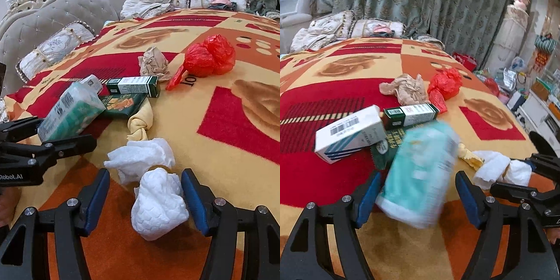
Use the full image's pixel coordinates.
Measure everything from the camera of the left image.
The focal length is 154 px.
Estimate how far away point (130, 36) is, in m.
0.452
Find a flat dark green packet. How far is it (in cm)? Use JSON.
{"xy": [122, 105], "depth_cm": 18.4}
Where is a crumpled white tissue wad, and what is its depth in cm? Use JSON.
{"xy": [159, 208], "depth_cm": 7.8}
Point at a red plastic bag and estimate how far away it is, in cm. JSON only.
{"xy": [209, 55], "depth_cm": 17.2}
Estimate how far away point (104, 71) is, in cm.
30.7
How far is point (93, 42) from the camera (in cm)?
76.9
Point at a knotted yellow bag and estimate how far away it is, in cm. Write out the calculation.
Location: (139, 126)
Edge pixels: (129, 118), (153, 120)
Size in pixels = sqrt((153 - 129)^2 + (120 - 118)^2) = 24 px
Real size: about 2.5 cm
Distance from the camera = focal length * real size / size in pixels = 154 * 2.5 / 24 = 16.0 cm
